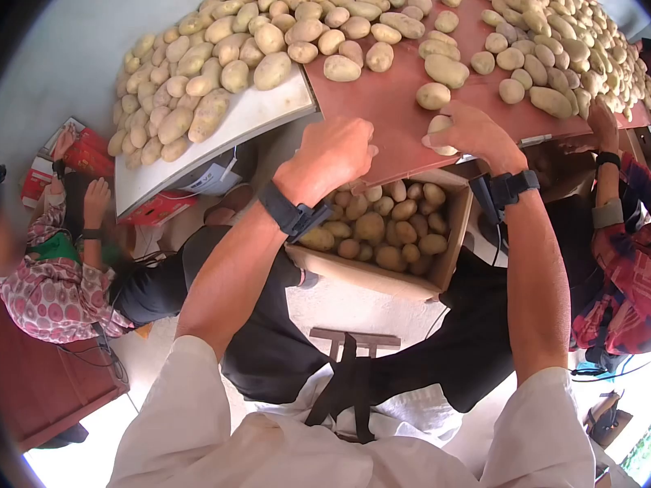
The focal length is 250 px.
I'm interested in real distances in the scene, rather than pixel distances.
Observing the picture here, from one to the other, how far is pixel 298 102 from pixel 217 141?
0.586 feet

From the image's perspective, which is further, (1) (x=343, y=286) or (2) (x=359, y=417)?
(1) (x=343, y=286)

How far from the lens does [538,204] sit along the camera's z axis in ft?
0.66

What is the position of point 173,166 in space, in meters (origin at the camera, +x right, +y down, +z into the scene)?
(-0.331, -0.167, 0.450)

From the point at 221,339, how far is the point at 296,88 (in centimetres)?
44.7

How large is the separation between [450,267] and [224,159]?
660 mm

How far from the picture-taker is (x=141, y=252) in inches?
35.72

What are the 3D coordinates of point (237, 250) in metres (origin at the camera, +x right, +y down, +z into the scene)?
(-0.092, 0.006, 0.249)

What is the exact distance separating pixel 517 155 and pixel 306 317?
2.550 ft

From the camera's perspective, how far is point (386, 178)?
38.0 cm

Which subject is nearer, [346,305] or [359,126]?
[359,126]

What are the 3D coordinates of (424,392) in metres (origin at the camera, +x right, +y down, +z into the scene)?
(0.159, 0.246, 0.335)

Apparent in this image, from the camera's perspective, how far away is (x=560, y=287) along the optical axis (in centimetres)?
17.7

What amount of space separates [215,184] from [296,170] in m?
0.53

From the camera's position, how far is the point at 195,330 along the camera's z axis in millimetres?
250

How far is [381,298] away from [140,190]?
2.517 feet

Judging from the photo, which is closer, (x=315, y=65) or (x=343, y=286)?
(x=315, y=65)

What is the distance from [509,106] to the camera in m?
0.35

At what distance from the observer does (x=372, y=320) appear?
2.619 ft

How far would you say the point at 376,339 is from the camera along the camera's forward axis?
776 millimetres

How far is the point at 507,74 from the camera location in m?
0.33

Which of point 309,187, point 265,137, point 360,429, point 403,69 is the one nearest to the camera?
point 309,187

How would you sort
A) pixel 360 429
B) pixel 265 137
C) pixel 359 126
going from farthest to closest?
pixel 265 137
pixel 360 429
pixel 359 126
